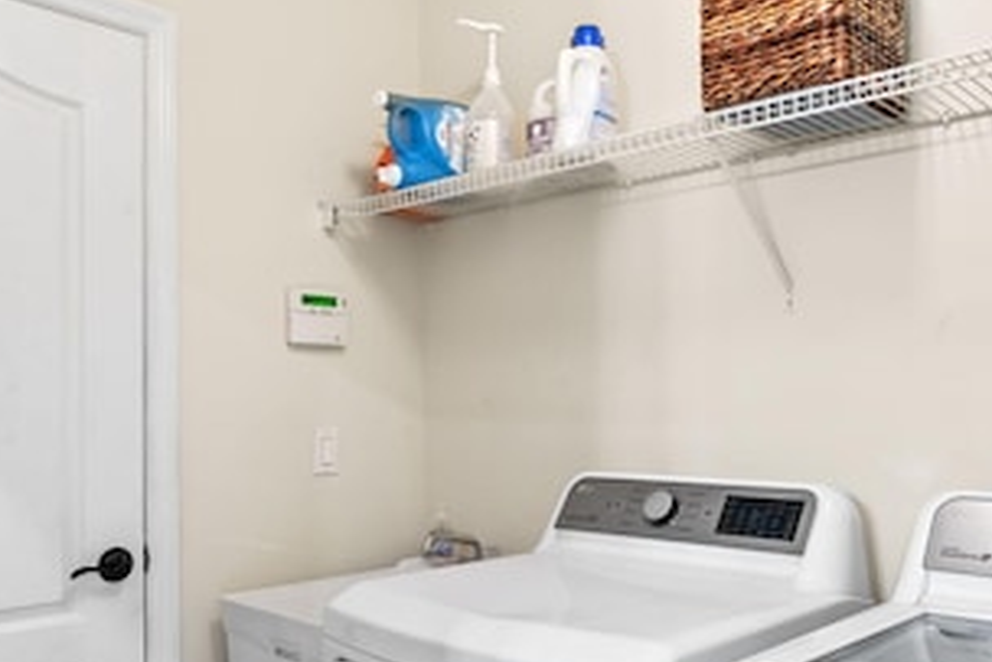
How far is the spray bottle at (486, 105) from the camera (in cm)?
216.8
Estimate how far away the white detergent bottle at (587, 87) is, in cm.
194.2
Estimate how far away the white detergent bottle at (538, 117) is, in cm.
210.9
